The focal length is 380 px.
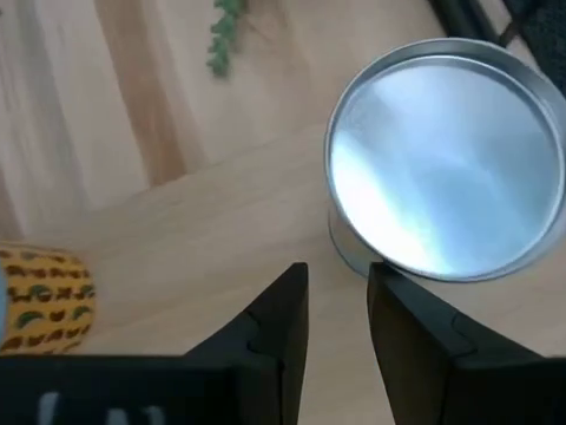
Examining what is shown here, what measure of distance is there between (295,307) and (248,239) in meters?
0.127

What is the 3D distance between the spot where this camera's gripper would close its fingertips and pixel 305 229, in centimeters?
9.1

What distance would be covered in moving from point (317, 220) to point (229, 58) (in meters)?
0.147

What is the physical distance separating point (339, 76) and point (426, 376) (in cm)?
23.3

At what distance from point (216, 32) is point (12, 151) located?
168 mm

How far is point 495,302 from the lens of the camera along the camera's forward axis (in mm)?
181

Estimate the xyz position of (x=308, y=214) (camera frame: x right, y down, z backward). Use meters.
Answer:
(0.014, 0.001, -0.200)

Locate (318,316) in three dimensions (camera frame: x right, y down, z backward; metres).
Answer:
(0.018, 0.052, -0.189)

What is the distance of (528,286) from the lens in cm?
18.0

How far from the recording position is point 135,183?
264mm

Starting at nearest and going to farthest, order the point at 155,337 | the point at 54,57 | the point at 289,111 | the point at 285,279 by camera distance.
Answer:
1. the point at 285,279
2. the point at 155,337
3. the point at 289,111
4. the point at 54,57

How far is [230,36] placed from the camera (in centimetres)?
27.1

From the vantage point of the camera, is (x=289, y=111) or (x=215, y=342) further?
(x=289, y=111)

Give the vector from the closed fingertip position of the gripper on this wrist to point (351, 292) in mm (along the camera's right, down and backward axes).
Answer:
(18, 21, -81)

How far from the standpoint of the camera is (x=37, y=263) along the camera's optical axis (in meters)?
0.174

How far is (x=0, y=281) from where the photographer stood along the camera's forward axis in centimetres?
15.0

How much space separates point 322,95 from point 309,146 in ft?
0.232

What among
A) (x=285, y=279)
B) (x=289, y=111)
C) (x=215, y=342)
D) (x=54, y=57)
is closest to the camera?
(x=215, y=342)

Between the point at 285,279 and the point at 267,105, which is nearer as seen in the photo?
the point at 285,279

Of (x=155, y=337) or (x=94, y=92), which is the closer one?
(x=155, y=337)

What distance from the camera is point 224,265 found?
20.0 cm

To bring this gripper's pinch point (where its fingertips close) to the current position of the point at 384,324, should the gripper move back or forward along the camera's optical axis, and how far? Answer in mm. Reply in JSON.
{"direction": "back", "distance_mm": 22}

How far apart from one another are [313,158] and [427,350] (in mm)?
152

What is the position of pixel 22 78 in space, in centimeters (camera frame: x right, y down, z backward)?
(-19.2, -9.9, -29.0)

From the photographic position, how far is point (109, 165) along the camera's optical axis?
268 millimetres

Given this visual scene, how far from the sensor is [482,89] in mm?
110

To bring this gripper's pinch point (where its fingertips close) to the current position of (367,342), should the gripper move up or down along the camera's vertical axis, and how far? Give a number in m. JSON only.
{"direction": "down", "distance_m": 0.045}
